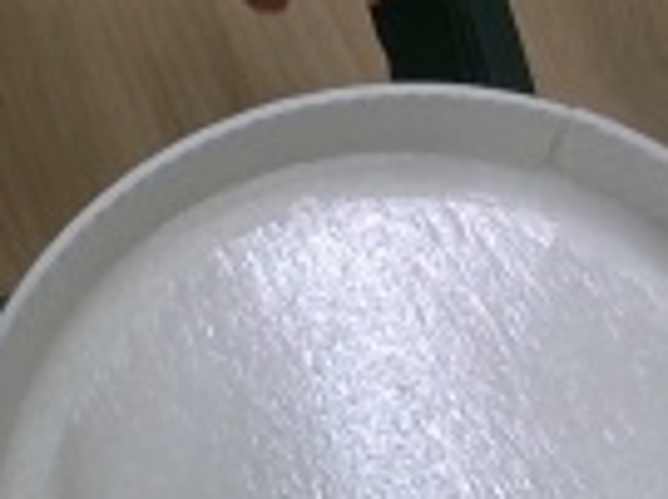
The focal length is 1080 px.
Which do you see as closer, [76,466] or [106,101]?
[76,466]

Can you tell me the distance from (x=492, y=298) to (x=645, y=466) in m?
0.017

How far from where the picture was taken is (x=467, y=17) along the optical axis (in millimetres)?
161

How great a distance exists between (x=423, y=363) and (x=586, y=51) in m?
0.211

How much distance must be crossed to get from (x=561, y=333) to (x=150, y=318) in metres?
0.032

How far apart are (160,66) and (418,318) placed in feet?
0.728

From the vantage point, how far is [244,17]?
0.977 ft

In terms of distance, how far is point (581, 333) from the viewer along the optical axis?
0.084 metres

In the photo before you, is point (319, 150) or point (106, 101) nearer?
point (319, 150)

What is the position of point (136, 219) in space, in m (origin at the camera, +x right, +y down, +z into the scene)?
(-0.015, -0.002, 0.083)

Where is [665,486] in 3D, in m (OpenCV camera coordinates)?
(0.024, 0.017, 0.078)

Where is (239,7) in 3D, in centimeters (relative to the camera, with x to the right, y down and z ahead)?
(-2.6, -6.7, 30.0)

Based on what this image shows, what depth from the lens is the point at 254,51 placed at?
29.0 centimetres

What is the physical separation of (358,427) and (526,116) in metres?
0.029

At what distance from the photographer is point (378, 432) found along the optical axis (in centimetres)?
7.9

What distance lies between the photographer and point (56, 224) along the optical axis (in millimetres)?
268

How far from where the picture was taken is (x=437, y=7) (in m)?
0.163

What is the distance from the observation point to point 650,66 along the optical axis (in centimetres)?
27.2

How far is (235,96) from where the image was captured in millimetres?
283
